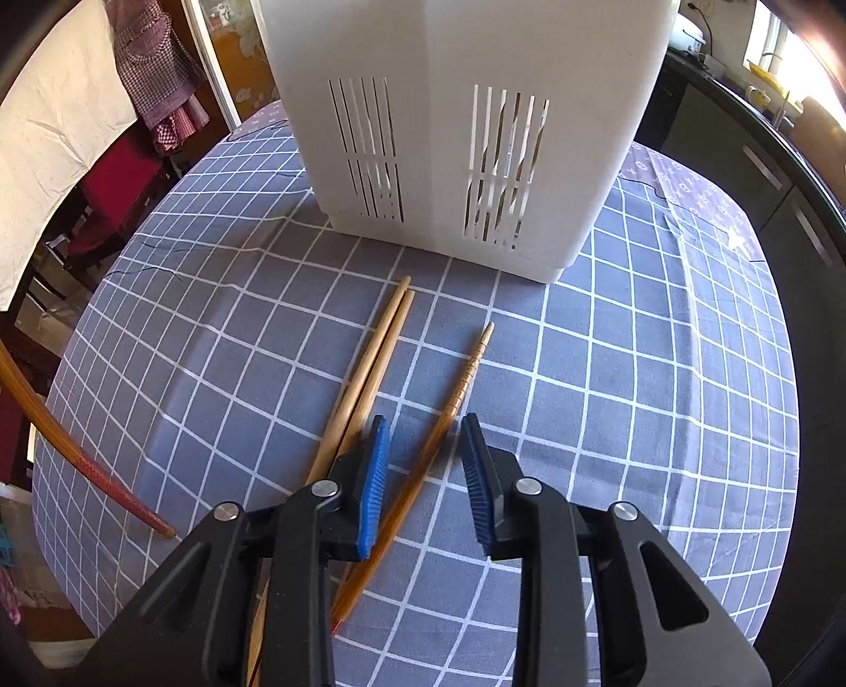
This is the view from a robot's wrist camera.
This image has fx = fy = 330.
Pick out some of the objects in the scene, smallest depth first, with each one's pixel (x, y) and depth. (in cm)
1. wooden chopstick: [349, 592]; 10.1 cm
2. wooden chopstick: [334, 433]; 12.6 cm

